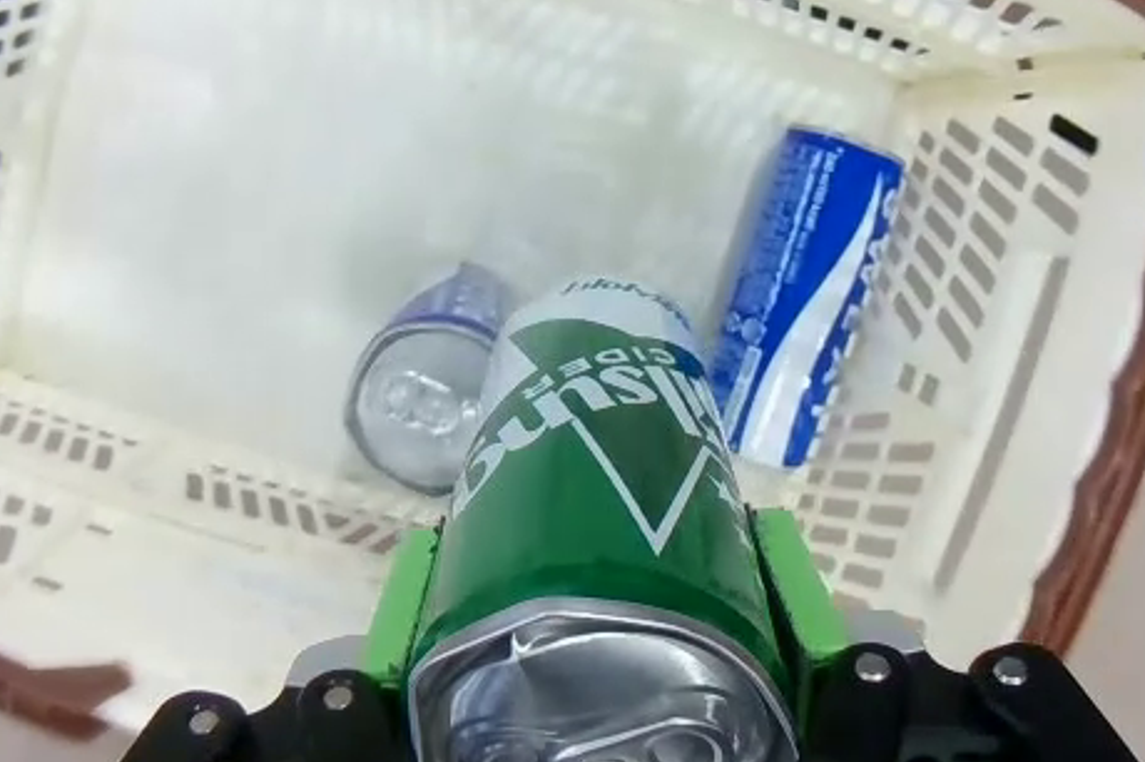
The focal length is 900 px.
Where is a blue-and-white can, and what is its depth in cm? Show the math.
Position in the image: (807, 300)
Edges: (743, 452), (846, 143)
Size in pixels = sqrt((846 - 743)^2 + (452 - 143)^2) = 326 px
Real size ≈ 12.6 cm
Distance = focal length * real size / size in pixels = 900 * 12.6 / 326 = 34.8 cm
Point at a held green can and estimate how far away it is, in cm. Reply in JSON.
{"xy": [593, 514], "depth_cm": 11.9}
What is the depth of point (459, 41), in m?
0.358
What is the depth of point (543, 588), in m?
0.104
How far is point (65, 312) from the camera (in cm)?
36.7
